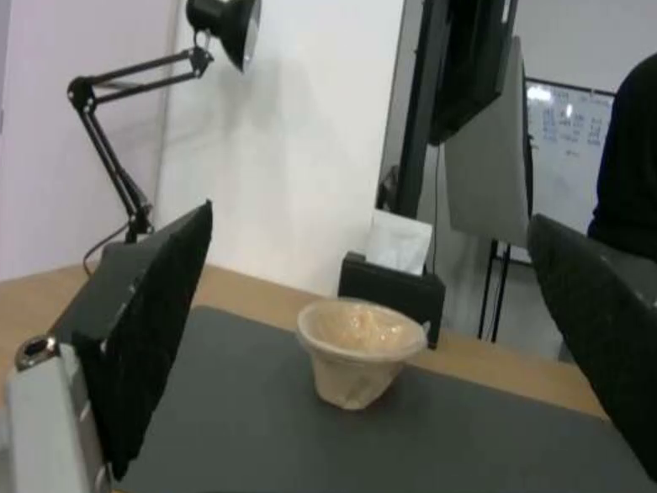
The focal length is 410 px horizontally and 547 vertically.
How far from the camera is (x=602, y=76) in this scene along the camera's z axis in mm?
2723

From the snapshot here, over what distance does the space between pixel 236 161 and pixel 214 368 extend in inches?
21.14

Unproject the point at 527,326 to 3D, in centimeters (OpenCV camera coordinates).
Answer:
(144.1, 43.4, 292.1)

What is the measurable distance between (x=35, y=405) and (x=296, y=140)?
901 mm

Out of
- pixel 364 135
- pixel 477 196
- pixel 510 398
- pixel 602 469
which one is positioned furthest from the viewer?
pixel 477 196

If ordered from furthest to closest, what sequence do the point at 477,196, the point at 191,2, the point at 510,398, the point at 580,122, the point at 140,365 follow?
the point at 580,122 → the point at 477,196 → the point at 191,2 → the point at 510,398 → the point at 140,365

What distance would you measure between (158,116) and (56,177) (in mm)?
290

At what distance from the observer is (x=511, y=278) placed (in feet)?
9.527

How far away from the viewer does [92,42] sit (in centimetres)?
96.4

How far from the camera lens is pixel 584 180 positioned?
2.631m

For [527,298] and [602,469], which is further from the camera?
[527,298]

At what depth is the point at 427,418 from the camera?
0.506m

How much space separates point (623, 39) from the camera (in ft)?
8.822

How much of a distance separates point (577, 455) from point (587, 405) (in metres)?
0.205

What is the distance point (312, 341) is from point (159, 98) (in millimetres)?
710

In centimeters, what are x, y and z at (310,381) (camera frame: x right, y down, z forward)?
(-2.2, 12.9, 52.8)

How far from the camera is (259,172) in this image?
0.960 metres

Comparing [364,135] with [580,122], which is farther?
[580,122]

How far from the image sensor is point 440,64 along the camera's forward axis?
1.011m

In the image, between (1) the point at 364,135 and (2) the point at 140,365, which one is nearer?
(2) the point at 140,365

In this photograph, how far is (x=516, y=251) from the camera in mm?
2774

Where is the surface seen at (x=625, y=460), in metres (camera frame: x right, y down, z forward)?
(0.381, 0.206, 0.516)

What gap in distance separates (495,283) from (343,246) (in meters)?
2.284
